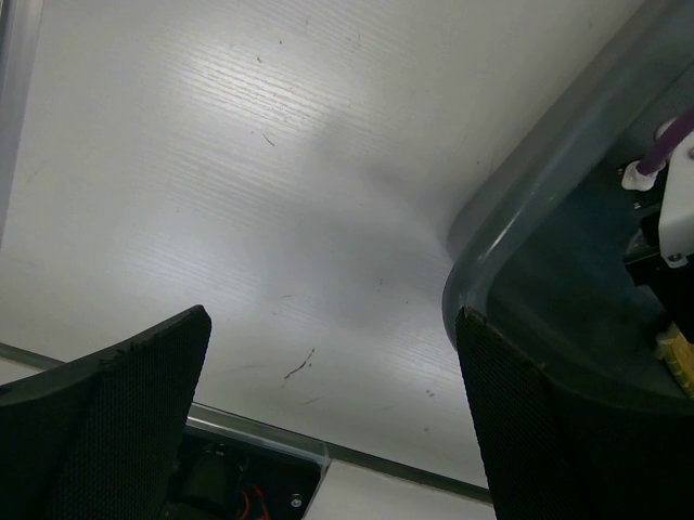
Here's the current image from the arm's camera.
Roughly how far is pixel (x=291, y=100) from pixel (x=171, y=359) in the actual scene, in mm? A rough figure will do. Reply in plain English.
Roughly 253 mm.
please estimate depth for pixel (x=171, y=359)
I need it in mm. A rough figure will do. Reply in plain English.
The depth is 116 mm.
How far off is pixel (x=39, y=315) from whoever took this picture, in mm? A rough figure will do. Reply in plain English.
I'd say 360 mm.
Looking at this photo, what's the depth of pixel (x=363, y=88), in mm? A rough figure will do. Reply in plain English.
I'd estimate 320 mm.
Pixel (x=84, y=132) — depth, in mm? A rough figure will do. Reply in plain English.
I'd say 320 mm.
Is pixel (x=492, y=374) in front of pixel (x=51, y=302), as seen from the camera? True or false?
true
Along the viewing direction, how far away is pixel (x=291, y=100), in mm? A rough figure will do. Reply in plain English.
Depth: 320 mm.
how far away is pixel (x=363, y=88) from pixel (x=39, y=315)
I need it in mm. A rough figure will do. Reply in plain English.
That's roughly 330 mm.
